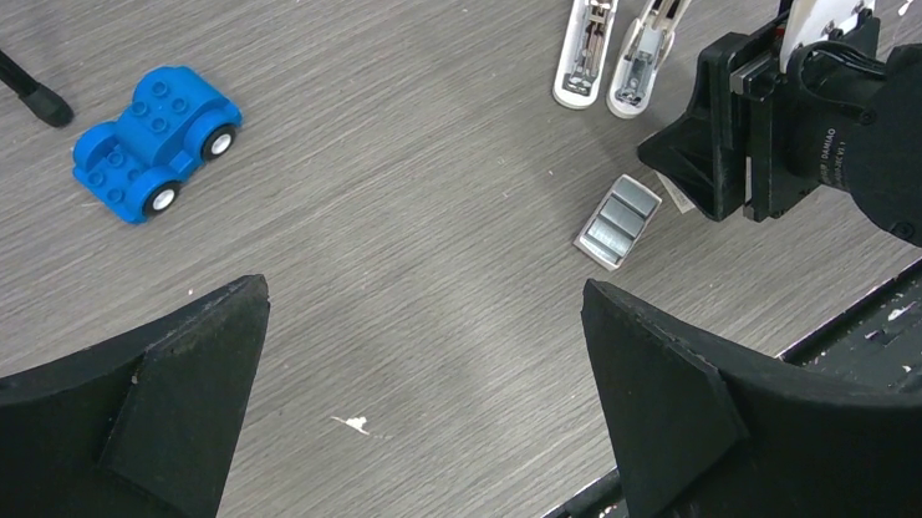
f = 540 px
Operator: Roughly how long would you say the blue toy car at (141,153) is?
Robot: 94 millimetres or so.
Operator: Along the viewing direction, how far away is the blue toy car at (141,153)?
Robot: It's roughly 307 millimetres from the lens.
